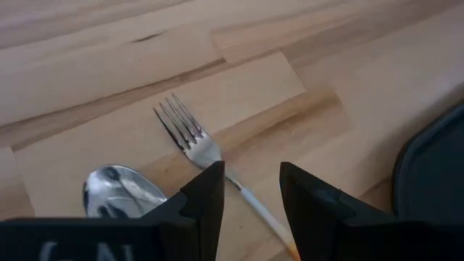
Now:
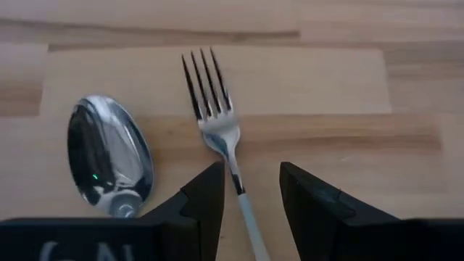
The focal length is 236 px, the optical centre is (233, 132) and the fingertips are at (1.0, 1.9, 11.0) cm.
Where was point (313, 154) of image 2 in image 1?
[273, 139]
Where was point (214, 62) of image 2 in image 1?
[177, 102]
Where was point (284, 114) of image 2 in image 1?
[242, 120]
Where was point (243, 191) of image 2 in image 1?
[242, 187]
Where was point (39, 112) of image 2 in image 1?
[33, 208]
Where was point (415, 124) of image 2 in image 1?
[321, 93]
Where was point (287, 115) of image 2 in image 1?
[244, 120]
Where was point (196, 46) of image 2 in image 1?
[155, 95]
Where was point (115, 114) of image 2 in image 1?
[125, 177]
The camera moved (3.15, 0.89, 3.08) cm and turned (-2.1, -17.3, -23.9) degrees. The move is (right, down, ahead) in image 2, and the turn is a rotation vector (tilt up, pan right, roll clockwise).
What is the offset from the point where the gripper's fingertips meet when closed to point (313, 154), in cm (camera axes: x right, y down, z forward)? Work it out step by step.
In image 1: (273, 139)
Lens distortion: small
Corrected for the turn = (273, 139) rotated by (2.1, 17.3, 23.9) degrees = (345, 164)
Disparity in x = 345 - 313 = 32 px
Pixels from centre = 345 - 233 = 112 px
Depth = (focal length · move right - pixels from centre · move ahead) / disparity = (236 · 3.15 - 112 · 3.08) / 32 = (743.4 - 344.96) / 32 = 398.44 / 32 = 12.5 cm
Right of the camera = (x - centre x) · depth / focal length = (313 - 233) · 12.5 / 236 = 4.2 cm
Down from the camera = (y - centre y) · depth / focal length = (154 - 132) · 12.5 / 236 = 1.2 cm
From the fingertips = (right, down, depth) - fingertips = (4.2, 1.2, 12.5) - (1.0, 1.9, 11.0) = (3.2, -0.7, 1.5) cm
Between the fingers? no
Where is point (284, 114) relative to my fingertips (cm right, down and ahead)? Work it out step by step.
In image 1: (242, 120)
Lens distortion: small
Corrected for the turn = (242, 120) rotated by (2.1, 17.3, 23.9) degrees = (321, 131)
Disparity in x = 321 - 284 = 37 px
Pixels from centre = 321 - 233 = 88 px
Depth = (focal length · move right - pixels from centre · move ahead) / disparity = (236 · 3.15 - 88 · 3.08) / 37 = (743.4 - 271.04) / 37 = 472.36 / 37 = 12.8 cm
Right of the camera = (x - centre x) · depth / focal length = (284 - 233) · 12.8 / 236 = 2.8 cm
Down from the camera = (y - centre y) · depth / focal length = (114 - 132) · 12.8 / 236 = -1.0 cm
From the fingertips = (right, down, depth) - fingertips = (2.8, -1.0, 12.8) - (1.0, 1.9, 11.0) = (1.8, -2.9, 1.8) cm
Between the fingers? no
